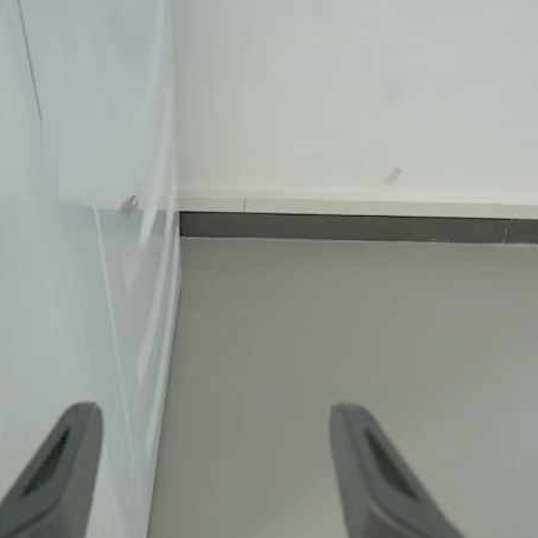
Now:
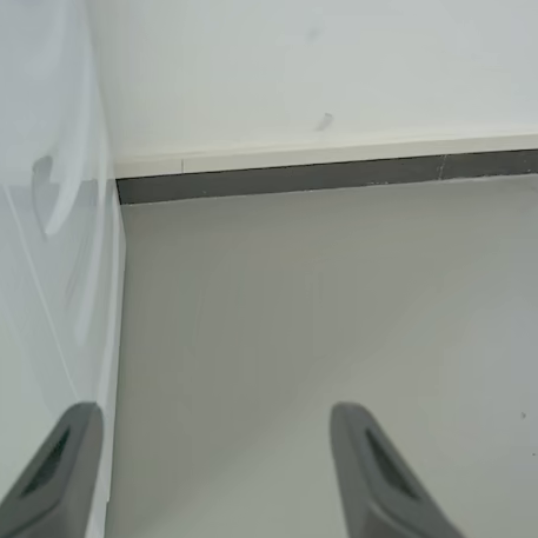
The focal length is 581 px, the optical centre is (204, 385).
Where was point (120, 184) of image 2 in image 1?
[183, 216]
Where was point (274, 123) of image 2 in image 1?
[342, 172]
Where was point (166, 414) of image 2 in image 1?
[209, 458]
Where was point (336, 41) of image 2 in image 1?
[414, 99]
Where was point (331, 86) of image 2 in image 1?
[404, 142]
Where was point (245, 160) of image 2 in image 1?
[308, 206]
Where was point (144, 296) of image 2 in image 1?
[195, 332]
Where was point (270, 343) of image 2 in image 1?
[320, 394]
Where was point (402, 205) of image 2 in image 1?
[462, 265]
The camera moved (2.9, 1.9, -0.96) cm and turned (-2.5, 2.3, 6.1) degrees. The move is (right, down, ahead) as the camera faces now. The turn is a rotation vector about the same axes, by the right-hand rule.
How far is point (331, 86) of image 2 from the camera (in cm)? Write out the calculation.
Match in image 1: (404, 142)
Lens distortion: small
Corrected for the turn = (404, 142) rotated by (2.5, -2.3, -6.1) degrees = (354, 96)
Shift in x = 354 − 331 = 23 px
Pixels from centre = 354 − 204 = 150 px
Depth = (focal length × move right − pixels from centre × move ahead) ÷ shift = (581 × 2.9 − 150 × (-0.96)) ÷ 23 = (1684.9 − (-144)) ÷ 23 = 1828.9 ÷ 23 = 79.5 cm
